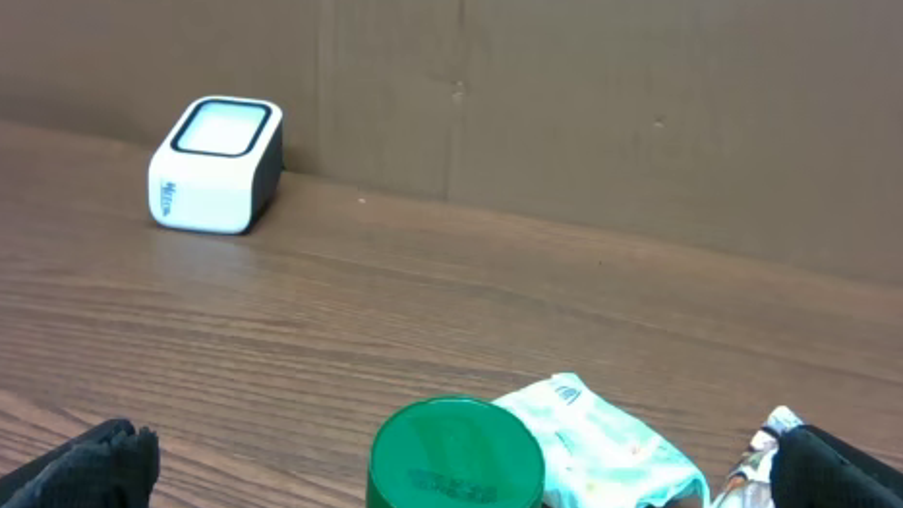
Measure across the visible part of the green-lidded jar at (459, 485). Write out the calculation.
True span ~ 6.1 cm
Edges: (368, 485), (542, 485)
Span in the image = 542 - 368 = 174 px
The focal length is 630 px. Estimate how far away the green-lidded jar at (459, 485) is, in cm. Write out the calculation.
Distance = focal length * true span / span in the image = 630 * 6.1 / 174 = 22.1 cm
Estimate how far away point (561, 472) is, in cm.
30.4
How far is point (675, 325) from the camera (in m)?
0.480
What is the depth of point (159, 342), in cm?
40.2
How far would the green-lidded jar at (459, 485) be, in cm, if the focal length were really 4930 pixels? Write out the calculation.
Distance = focal length * true span / span in the image = 4930 * 6.1 / 174 = 172.8 cm
